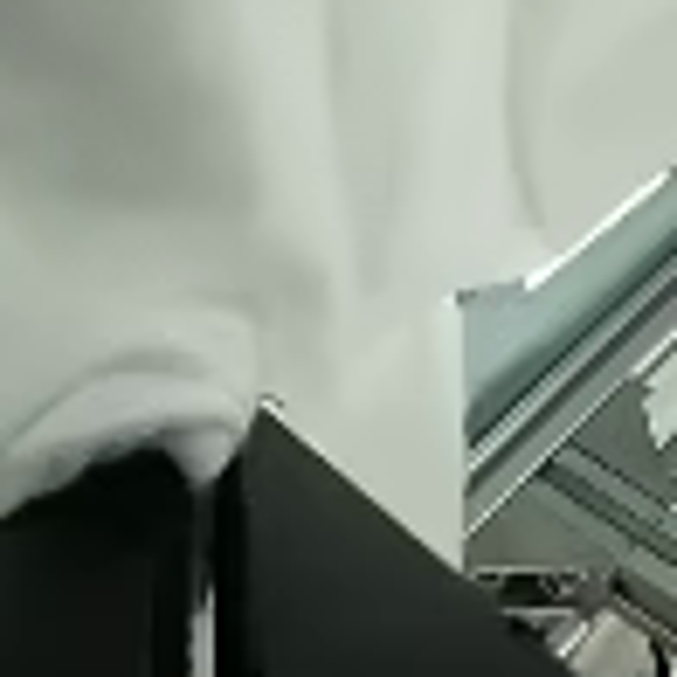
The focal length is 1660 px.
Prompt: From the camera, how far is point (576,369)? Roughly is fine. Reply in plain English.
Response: I'd say 385mm.

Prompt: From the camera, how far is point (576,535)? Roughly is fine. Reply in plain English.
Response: I'd say 366mm.

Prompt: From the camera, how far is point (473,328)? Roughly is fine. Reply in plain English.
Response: I'd say 333mm.

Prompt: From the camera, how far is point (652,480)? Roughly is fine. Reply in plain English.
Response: I'd say 383mm.

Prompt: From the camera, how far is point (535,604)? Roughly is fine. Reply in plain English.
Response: I'd say 366mm.

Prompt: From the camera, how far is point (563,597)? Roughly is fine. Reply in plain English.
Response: I'd say 362mm.

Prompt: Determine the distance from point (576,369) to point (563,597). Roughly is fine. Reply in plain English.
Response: I get 54mm.

